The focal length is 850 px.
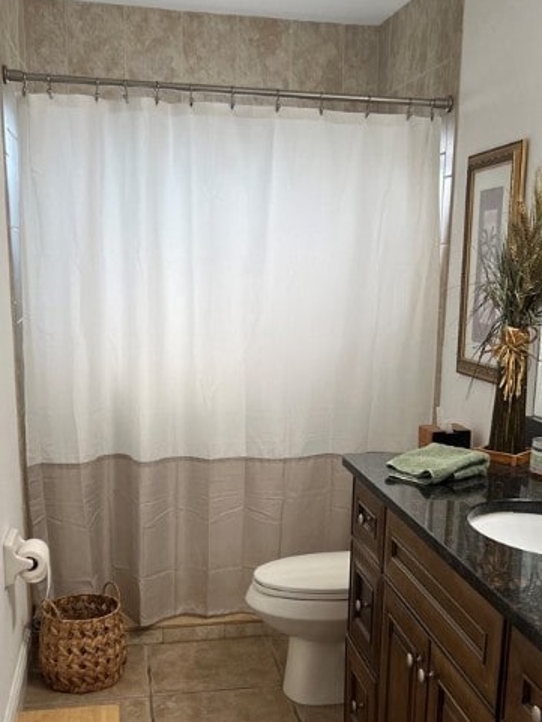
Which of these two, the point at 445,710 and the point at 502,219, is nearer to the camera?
the point at 445,710

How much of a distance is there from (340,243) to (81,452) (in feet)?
3.97

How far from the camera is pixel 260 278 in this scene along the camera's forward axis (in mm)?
3133

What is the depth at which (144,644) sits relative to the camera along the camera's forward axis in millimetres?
3196

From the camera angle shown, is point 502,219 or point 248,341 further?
point 248,341

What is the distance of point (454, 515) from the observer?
1.86m

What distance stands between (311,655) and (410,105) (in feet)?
6.33

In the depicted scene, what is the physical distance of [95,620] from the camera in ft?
9.32

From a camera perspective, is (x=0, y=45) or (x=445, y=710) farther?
(x=0, y=45)

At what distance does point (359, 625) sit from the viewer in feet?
7.74

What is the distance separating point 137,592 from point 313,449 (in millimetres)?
878

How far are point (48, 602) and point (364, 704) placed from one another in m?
1.25

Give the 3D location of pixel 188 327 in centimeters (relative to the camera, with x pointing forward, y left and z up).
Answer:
(312, 30, 12)

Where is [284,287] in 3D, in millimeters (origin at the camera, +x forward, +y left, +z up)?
(3142, -51, 266)

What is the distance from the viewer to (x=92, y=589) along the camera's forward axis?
3.20 m

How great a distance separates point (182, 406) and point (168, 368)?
149 millimetres

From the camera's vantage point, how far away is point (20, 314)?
3.02m

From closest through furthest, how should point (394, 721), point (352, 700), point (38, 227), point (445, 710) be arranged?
point (445, 710)
point (394, 721)
point (352, 700)
point (38, 227)

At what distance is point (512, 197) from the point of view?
2535mm

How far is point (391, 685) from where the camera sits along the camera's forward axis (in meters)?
2.04

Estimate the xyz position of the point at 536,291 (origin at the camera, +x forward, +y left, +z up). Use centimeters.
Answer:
(224, -70, 18)

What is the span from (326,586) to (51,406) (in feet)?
3.88

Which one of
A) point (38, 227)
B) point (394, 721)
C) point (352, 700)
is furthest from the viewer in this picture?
point (38, 227)
